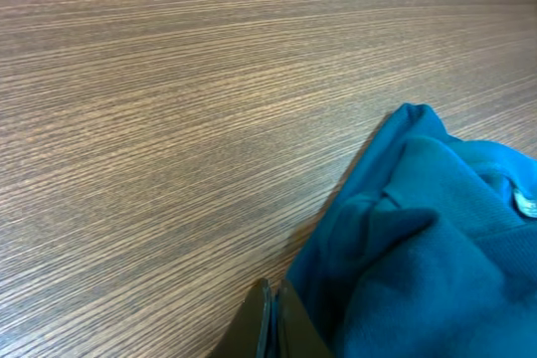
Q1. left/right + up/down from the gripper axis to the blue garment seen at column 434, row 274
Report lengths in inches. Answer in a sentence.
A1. The in-plane displacement from the gripper axis to the blue garment seen at column 434, row 274 amounts to 3.0 in to the right and 1.4 in down.

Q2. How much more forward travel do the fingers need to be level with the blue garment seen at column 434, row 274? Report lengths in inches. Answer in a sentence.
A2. The approach depth from the fingertips to the blue garment seen at column 434, row 274 is about 1.9 in.

